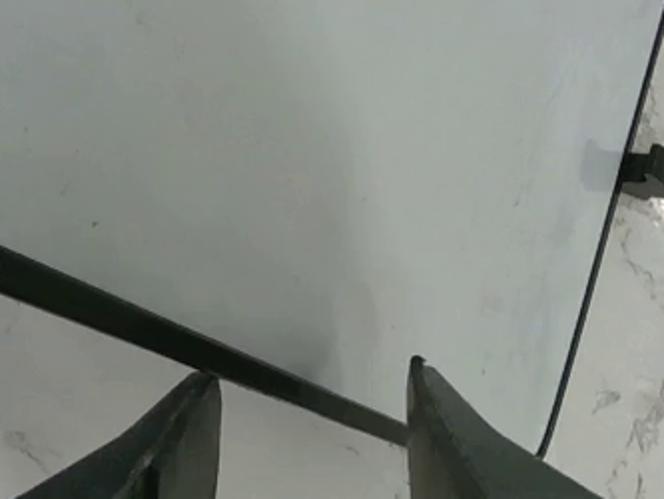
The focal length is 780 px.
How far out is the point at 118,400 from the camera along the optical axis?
11.30 inches

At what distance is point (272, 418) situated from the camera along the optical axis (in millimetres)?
297

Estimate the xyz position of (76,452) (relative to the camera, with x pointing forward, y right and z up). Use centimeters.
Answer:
(28.0, -9.3, -7.4)

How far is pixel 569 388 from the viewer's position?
0.322 m

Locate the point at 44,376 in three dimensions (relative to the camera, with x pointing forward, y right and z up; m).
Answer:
(0.283, -0.106, -0.047)

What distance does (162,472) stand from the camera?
9.6 cm

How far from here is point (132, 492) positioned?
86 mm

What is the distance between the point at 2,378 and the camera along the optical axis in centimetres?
28.0

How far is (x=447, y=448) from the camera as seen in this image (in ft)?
0.342

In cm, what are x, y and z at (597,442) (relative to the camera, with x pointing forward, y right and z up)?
(32.0, 10.9, -8.0)

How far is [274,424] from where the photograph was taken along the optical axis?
0.973ft

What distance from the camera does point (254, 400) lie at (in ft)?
0.975
